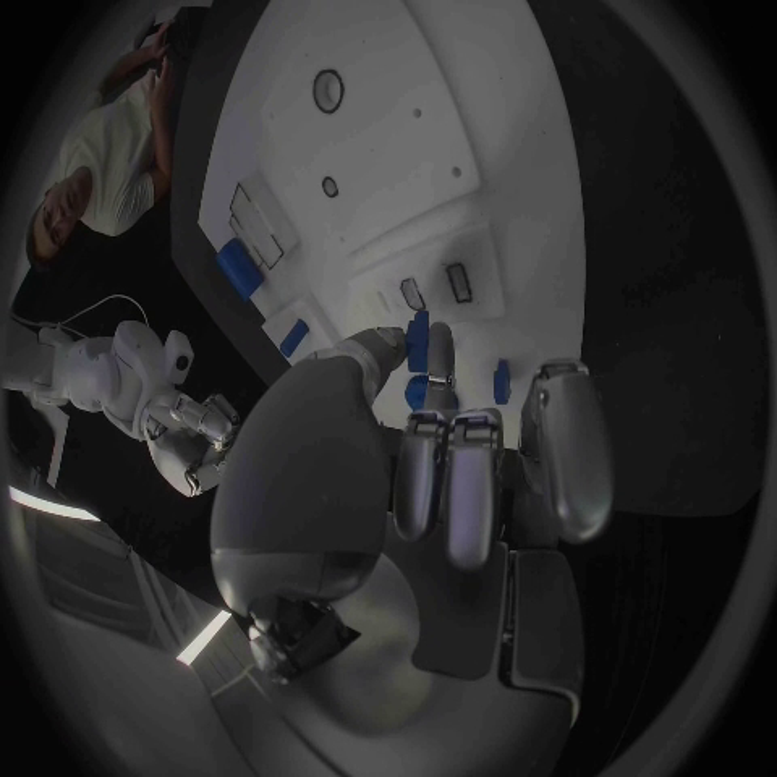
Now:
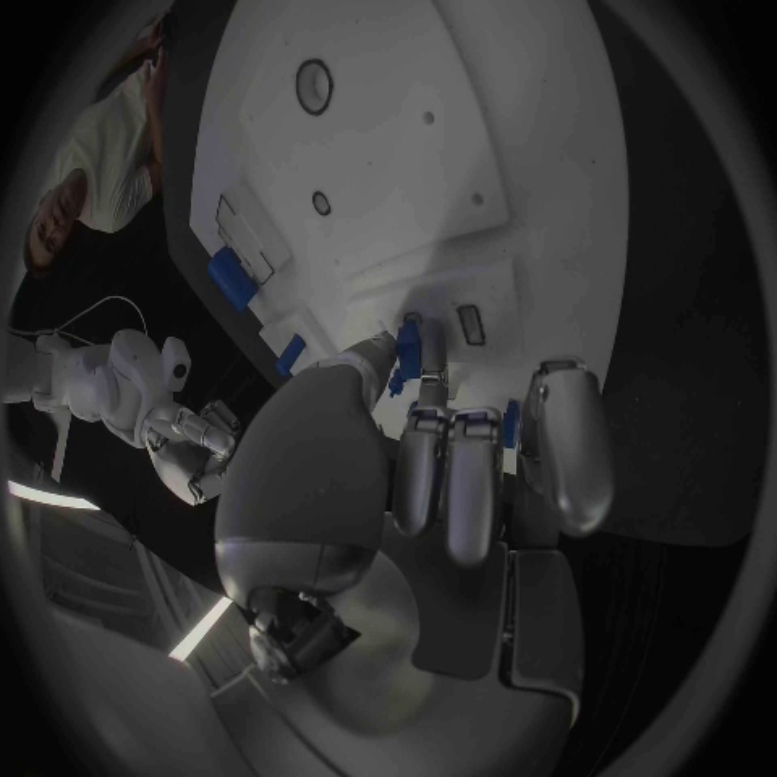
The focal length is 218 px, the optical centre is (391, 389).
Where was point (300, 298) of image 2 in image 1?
[304, 283]
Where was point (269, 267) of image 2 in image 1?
[279, 250]
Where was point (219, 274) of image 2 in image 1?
[228, 264]
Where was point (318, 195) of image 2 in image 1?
[327, 179]
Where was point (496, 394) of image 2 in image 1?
[487, 356]
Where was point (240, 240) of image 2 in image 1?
[252, 227]
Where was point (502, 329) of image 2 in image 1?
[486, 283]
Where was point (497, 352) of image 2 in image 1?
[484, 308]
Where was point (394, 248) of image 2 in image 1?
[391, 221]
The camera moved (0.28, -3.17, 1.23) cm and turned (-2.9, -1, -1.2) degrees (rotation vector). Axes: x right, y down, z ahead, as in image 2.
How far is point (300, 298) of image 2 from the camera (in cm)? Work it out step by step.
Same point in image 1: (304, 283)
Lens distortion: too large to triangulate
Depth by eye ≈ 19.9 cm
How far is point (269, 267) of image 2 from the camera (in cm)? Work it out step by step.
Same point in image 1: (279, 250)
Lens distortion: too large to triangulate
Depth by eye ≈ 14.6 cm
